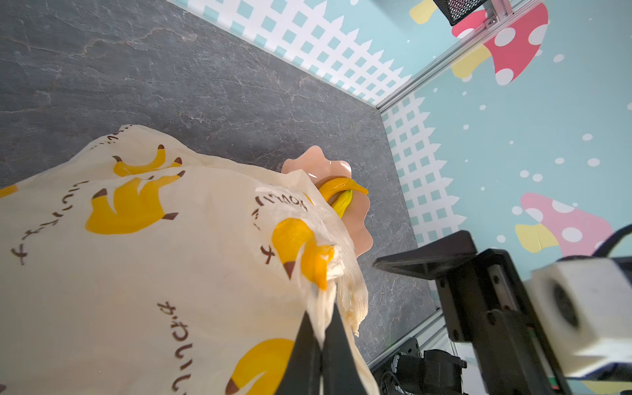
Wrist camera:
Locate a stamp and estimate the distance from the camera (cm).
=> I can't spot any stamp.
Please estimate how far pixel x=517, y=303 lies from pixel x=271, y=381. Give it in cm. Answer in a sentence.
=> The straight-line distance between pixel x=517, y=303 and pixel x=271, y=381 is 17.7 cm.
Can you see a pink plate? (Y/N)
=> Y
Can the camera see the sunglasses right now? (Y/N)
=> N
